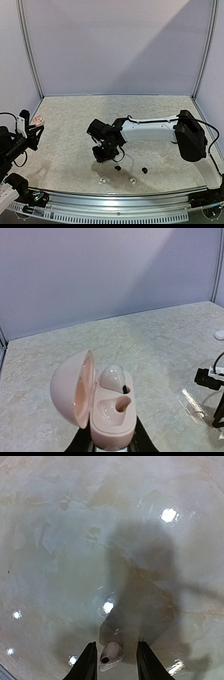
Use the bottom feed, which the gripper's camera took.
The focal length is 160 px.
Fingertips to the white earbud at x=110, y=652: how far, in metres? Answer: 0.005 m, roughly.
